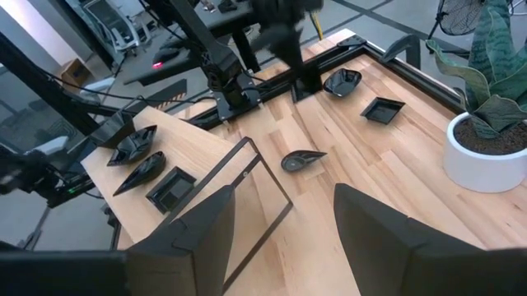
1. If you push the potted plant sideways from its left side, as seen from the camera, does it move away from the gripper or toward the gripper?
away from the gripper
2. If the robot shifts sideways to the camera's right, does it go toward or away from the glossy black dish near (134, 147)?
away from
